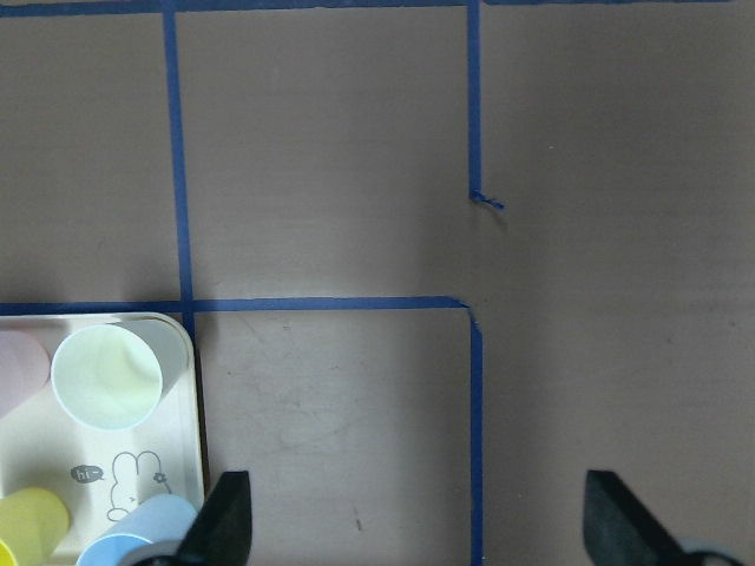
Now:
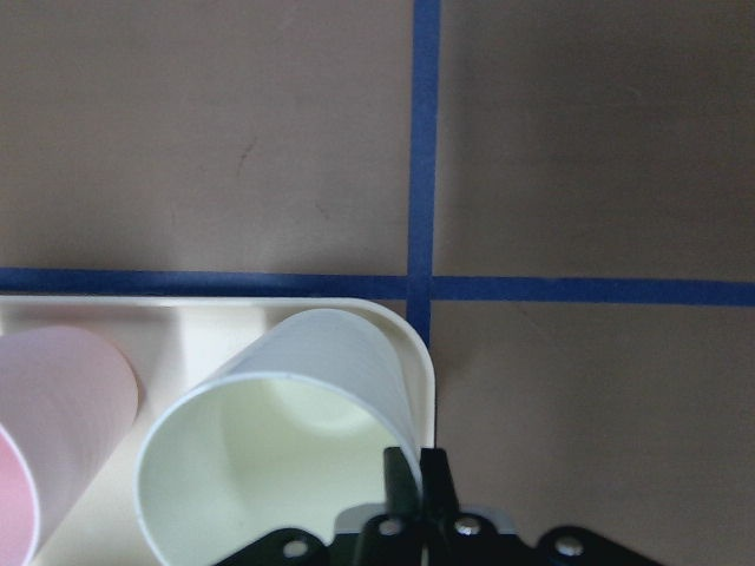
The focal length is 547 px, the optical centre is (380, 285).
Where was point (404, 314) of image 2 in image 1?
[180, 319]
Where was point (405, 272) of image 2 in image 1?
[179, 299]
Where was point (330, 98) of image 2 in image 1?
[138, 219]
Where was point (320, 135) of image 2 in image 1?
[134, 235]
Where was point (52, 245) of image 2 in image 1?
[7, 292]
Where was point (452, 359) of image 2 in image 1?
[205, 341]
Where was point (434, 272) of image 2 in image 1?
[193, 298]
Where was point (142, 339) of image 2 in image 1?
[52, 336]
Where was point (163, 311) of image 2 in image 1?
[62, 322]
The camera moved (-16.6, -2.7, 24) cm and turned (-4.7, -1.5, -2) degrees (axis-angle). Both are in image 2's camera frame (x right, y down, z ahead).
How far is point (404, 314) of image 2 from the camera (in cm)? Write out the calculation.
Match in image 1: (180, 319)
Lens distortion: small
Without the rotation = (180, 319) rotated by (4.7, 1.5, 2) degrees = (196, 267)
Disparity in x = 196 - 404 = -208 px
Pixels from centre = 196 - 380 = -184 px
Depth = (focal length * move right - pixels from centre * move ahead) / disparity = (547 * (-16.6) - (-184) * 24) / (-208) = (-9080.2 - (-4416)) / (-208) = -4664.2 / (-208) = 22.4 cm
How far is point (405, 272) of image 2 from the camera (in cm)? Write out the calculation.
Match in image 1: (179, 299)
Lens distortion: small
Without the rotation = (179, 299) rotated by (4.7, 1.5, 2) degrees = (195, 247)
Disparity in x = 195 - 405 = -210 px
Pixels from centre = 195 - 380 = -185 px
Depth = (focal length * move right - pixels from centre * move ahead) / disparity = (547 * (-16.6) - (-185) * 24) / (-210) = (-9080.2 - (-4440)) / (-210) = -4640.2 / (-210) = 22.1 cm
